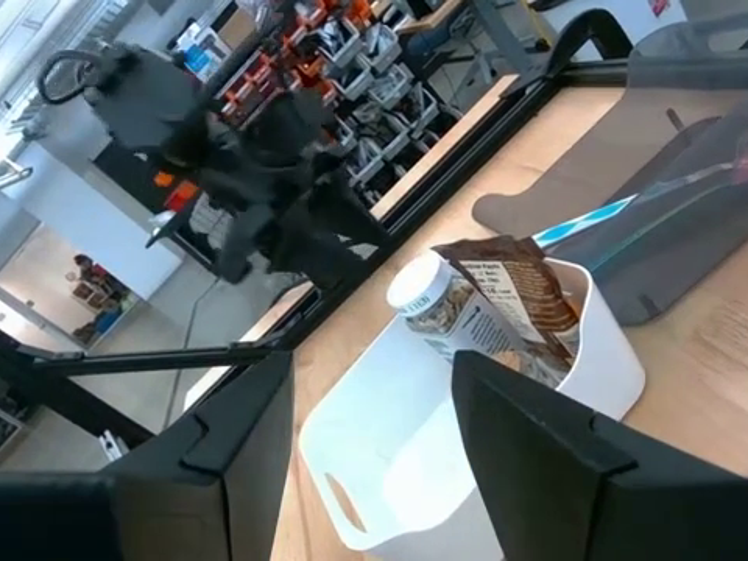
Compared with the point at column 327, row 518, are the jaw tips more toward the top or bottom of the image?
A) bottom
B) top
B
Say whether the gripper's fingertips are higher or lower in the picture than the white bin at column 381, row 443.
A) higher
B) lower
A
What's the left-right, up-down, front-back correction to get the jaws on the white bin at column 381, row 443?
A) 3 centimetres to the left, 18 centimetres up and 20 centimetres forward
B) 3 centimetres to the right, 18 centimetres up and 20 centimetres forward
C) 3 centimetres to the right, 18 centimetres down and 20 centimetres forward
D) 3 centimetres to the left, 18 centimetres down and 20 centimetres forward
C
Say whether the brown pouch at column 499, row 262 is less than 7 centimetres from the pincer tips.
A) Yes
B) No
B
